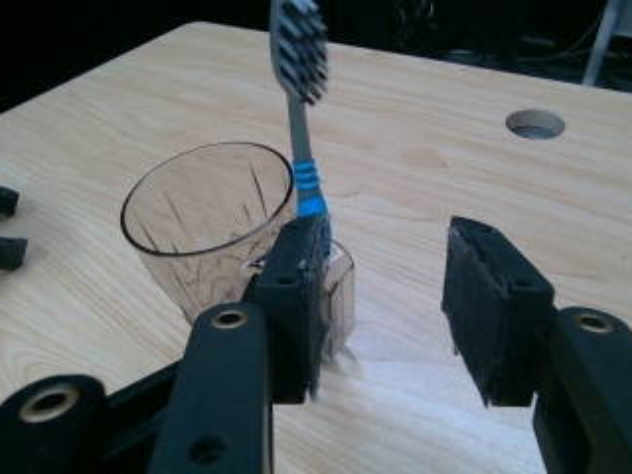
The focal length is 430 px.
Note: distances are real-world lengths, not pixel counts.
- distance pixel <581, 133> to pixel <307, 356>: 14.5 inches.
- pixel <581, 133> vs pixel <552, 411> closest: Pixel <552, 411>.
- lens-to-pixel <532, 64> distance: 69.5 inches.
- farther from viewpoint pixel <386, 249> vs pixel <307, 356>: Pixel <386, 249>.
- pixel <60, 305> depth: 11.9 inches.
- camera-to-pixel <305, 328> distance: 3.0 inches.
